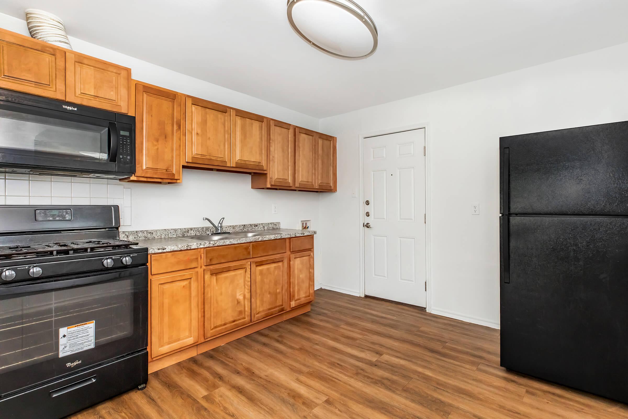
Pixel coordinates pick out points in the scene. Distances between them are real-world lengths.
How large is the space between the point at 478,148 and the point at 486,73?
722 mm

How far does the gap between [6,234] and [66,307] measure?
658mm

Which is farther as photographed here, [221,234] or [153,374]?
[221,234]

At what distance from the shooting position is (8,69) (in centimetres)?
181

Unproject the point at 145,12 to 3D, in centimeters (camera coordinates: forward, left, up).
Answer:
(210, 112, 131)

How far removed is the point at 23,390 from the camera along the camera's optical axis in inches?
65.1

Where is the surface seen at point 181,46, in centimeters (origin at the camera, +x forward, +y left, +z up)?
(254, 107, 132)

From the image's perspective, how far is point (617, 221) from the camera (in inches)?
75.3

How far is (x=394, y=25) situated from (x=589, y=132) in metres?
1.45

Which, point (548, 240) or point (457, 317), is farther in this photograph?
point (457, 317)

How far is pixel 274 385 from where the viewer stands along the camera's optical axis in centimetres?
213

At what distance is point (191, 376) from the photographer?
2.23 m

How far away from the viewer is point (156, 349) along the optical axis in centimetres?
224

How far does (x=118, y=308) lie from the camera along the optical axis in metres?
1.99

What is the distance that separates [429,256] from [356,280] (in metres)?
1.09

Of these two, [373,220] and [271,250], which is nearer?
[271,250]

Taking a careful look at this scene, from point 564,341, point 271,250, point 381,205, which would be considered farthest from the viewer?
point 381,205

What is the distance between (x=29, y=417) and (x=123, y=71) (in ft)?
7.15

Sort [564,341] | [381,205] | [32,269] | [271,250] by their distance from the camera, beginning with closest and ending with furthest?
[32,269], [564,341], [271,250], [381,205]

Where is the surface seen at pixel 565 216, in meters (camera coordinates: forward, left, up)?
(2.06, -1.65, -0.05)

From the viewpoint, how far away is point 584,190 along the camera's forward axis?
2008 mm

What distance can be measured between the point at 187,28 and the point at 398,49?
1.64 m

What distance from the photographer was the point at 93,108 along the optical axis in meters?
2.12
